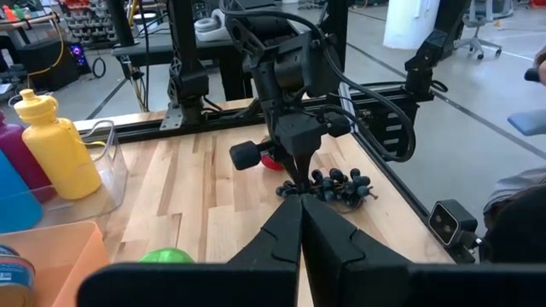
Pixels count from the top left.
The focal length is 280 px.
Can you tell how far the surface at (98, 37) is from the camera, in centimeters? 478.1 centimeters.
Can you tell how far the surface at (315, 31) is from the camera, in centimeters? 32.8 centimeters.
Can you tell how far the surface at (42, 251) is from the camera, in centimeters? 36.8 centimeters.
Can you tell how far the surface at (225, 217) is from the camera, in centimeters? 44.6 centimeters.
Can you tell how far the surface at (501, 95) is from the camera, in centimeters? 285.5 centimeters.
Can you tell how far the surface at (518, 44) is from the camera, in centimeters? 414.5 centimeters.
